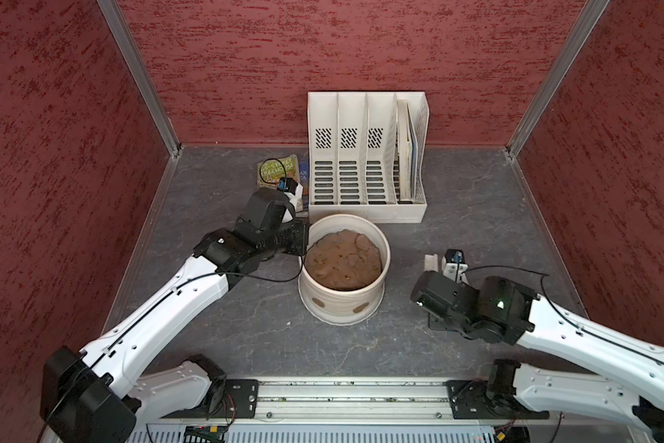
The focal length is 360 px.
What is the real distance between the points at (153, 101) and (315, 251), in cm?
69.6
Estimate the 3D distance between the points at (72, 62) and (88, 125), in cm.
13.9
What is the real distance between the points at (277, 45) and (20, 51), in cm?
55.0
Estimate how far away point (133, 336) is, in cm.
43.1
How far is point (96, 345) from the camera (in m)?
0.418
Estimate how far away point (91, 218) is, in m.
0.848
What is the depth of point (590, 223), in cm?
92.0
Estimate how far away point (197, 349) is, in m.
0.829
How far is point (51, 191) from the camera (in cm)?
72.0
